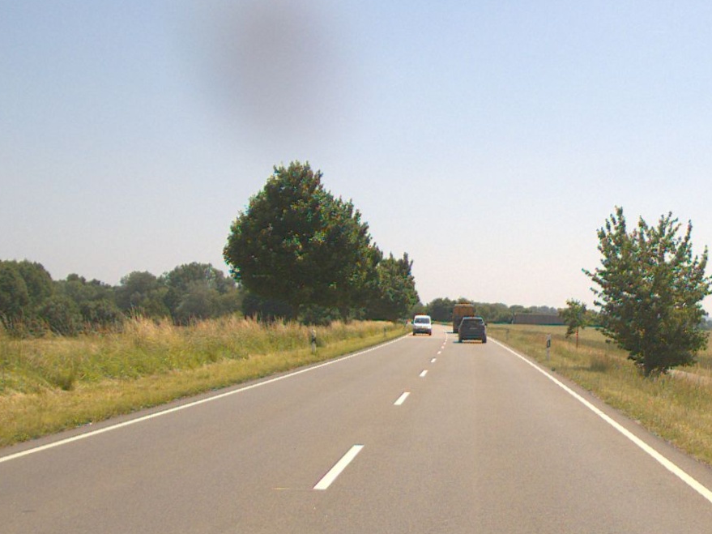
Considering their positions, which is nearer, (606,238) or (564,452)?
(564,452)

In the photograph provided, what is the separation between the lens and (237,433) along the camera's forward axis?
58.5 feet

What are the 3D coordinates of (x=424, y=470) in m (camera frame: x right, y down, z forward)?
(0.71, 2.01, 13.49)

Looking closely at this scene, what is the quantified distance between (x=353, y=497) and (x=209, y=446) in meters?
4.85

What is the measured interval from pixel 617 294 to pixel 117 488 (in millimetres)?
33591

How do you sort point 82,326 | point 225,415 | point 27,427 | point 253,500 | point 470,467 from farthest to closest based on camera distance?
point 82,326
point 225,415
point 27,427
point 470,467
point 253,500

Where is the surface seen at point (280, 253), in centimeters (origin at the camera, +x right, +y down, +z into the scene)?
(-357, -63, 6352)

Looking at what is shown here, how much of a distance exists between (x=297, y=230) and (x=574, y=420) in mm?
44763

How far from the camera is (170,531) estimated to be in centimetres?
960

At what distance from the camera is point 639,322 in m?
44.5

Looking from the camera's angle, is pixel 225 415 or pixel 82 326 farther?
pixel 82 326

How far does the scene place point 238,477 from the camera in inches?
515

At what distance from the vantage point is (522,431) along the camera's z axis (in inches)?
721

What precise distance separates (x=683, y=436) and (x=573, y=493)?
6.77 metres

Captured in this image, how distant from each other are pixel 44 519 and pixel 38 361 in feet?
48.8

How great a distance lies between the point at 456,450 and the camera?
15.6 metres

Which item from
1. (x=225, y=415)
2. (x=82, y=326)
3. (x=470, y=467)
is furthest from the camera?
(x=82, y=326)

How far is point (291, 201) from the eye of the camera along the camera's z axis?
64934 millimetres

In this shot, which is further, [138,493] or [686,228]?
[686,228]

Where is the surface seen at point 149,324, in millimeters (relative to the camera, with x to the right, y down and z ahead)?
(-5372, 1455, 35103)

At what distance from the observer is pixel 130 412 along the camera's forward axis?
21687 mm

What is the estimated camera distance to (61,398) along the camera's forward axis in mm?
23073

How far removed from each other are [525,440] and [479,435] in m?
0.84
